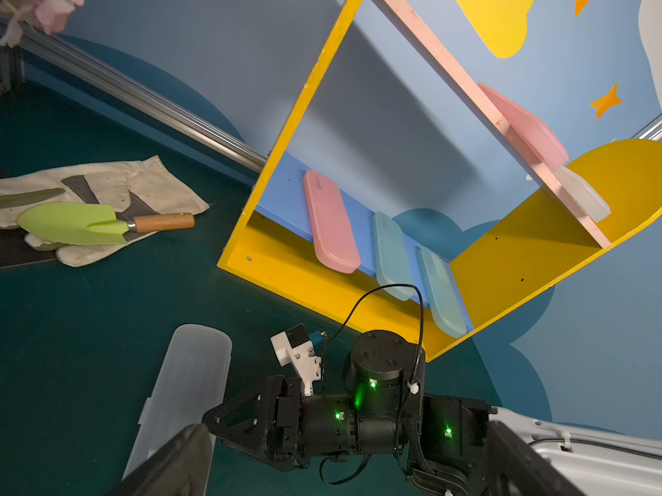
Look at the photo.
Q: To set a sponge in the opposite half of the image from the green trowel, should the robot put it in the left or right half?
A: right
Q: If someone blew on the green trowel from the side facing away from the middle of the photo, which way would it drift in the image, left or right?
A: right
